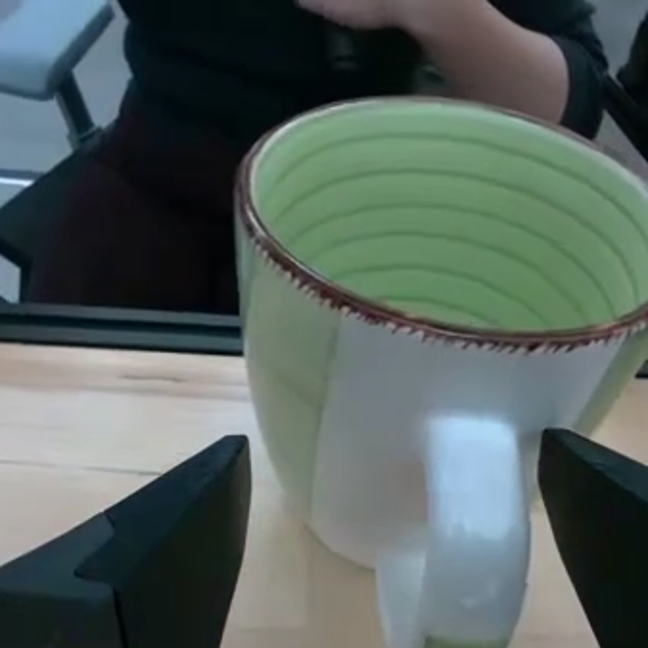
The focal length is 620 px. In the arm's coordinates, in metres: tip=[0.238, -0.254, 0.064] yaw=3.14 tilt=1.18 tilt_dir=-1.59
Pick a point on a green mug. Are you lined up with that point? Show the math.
Green mug: at (455, 346)
Going straight down, the gripper lands at: (363, 642)
Gap right in the image ≈ 0.009 m
Gap up in the image ≈ 0.009 m
Image right, in the arm's axes = (cos(yaw), sin(yaw)) = (cos(3.14), sin(3.14)) = (-1.000, 0.002)
Image up, in the arm's axes = (-sin(yaw), cos(yaw)) = (-0.002, -1.000)
Move = gap right × image right + gap up × image up = 0.009 × (-1.000, 0.002) + 0.009 × (-0.002, -1.000) = (-0.009, -0.009) m
New position = tip + move = (0.238, -0.254) + (-0.009, -0.009) = (0.229, -0.263) m
Length of the move = √((-0.009)² + (-0.009)²) = 0.013 m
Lined up (within 0.02 m)? 0.013 < 0.02, so yes
